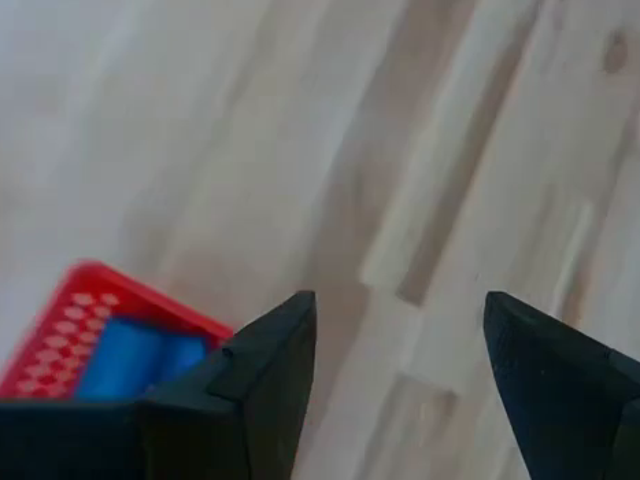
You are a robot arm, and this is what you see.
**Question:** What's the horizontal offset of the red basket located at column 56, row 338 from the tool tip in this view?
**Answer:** The side offset from the fingertips to the red basket located at column 56, row 338 works out to 15.0 centimetres left.

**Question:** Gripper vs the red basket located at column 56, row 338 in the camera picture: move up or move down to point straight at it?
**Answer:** The gripper, to aim squarely at the red basket located at column 56, row 338, must move in the image down.

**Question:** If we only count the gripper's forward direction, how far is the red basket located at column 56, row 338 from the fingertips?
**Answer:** Along the tool axis, the red basket located at column 56, row 338 sits beyond the tool tip by 7.3 centimetres.

